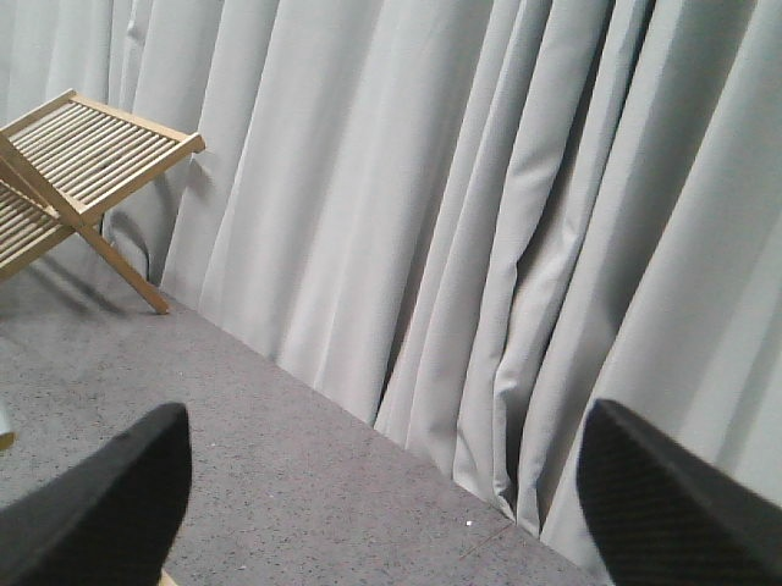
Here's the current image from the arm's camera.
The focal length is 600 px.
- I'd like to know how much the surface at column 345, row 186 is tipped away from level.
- 89°
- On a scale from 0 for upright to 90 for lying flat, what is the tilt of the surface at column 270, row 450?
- 90°
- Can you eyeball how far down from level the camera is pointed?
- 14°
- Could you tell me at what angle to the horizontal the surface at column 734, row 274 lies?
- 89°
